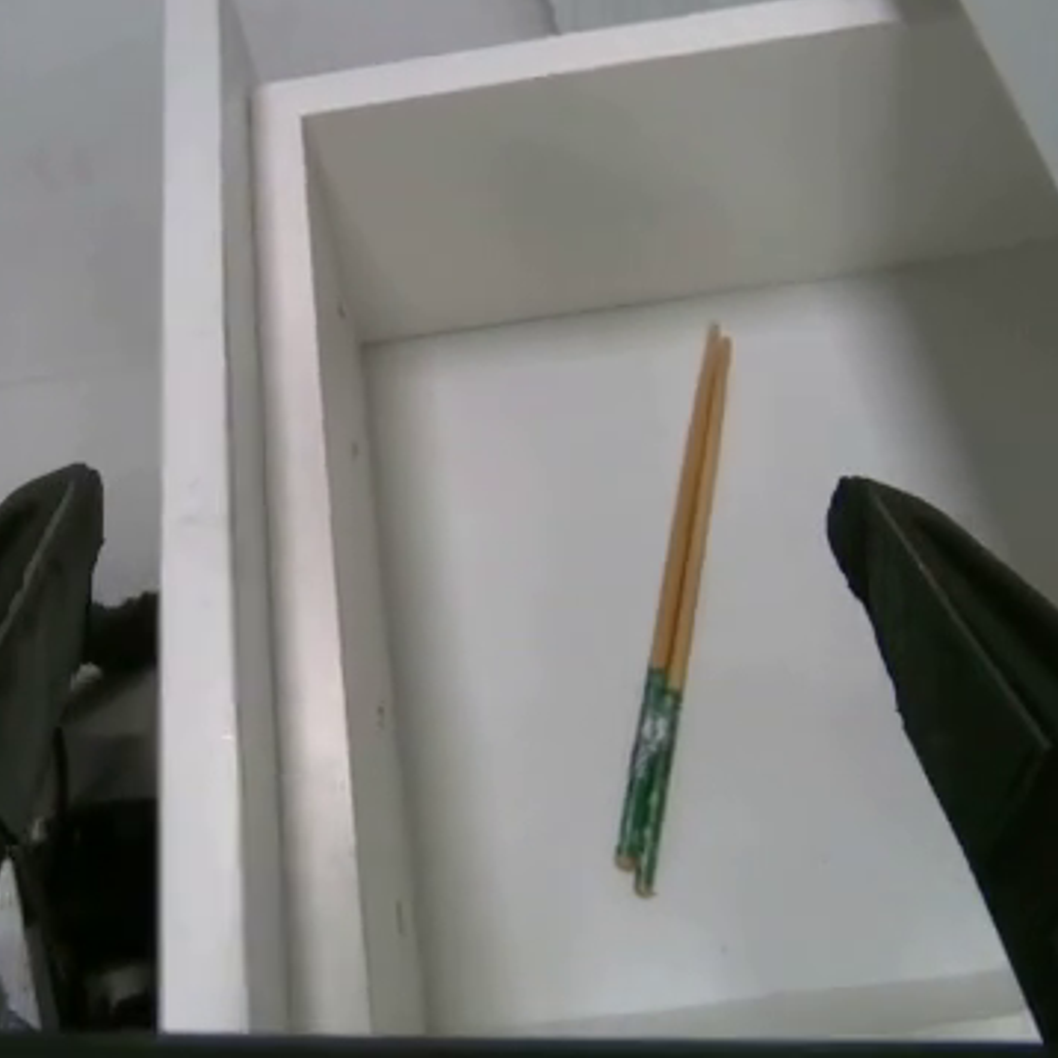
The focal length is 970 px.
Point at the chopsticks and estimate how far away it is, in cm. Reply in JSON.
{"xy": [678, 613], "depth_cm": 37.1}
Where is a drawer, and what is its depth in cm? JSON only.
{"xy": [302, 586], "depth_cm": 25.8}
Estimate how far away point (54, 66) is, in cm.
114.7
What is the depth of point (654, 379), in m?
0.412
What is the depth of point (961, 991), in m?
0.302
